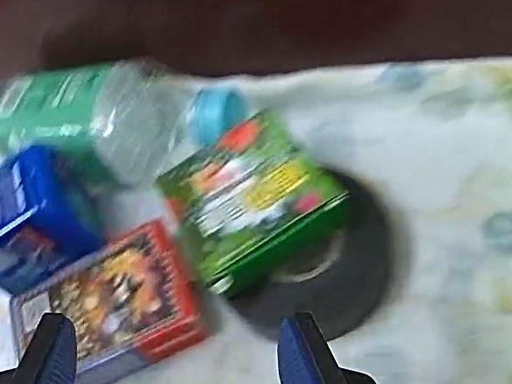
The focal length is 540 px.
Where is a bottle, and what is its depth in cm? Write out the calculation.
Location: (125, 123)
Endpoints: (114, 62), (114, 185)
Size in pixels = 185 − 62 = 123 px
Actual size ≈ 6.1 cm
Depth = focal length × actual size / size in pixels = 540 × 6.1 / 123 = 26.8 cm
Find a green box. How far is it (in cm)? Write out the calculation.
Location: (252, 198)
Endpoints: (180, 247), (312, 161)
Size in pixels = √((312 − 180)² + (247 − 161)²) = 158 px
Actual size ≈ 5.9 cm
Depth = focal length × actual size / size in pixels = 540 × 5.9 / 158 = 20.2 cm
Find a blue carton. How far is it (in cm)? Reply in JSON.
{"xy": [28, 217], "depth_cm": 22.6}
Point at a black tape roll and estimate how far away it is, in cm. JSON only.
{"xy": [339, 281], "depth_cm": 18.7}
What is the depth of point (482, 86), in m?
0.21
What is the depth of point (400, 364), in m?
0.17
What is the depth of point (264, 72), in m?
0.26
